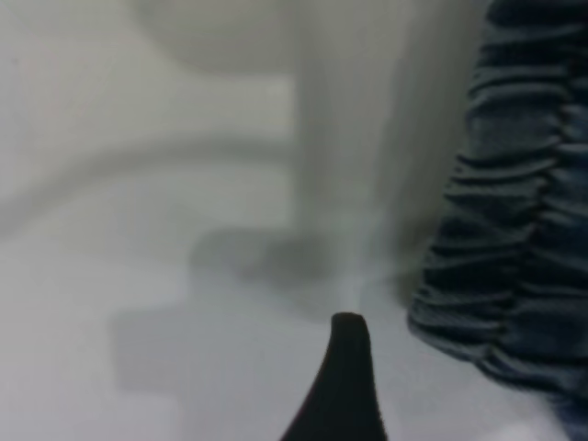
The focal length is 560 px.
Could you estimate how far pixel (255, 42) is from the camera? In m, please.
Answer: 0.118 m
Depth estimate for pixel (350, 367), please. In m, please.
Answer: 0.101 m
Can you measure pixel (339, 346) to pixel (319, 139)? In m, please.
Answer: 0.045 m
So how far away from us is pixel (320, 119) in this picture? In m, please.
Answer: 0.122 m
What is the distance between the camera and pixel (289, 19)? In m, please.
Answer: 0.117 m
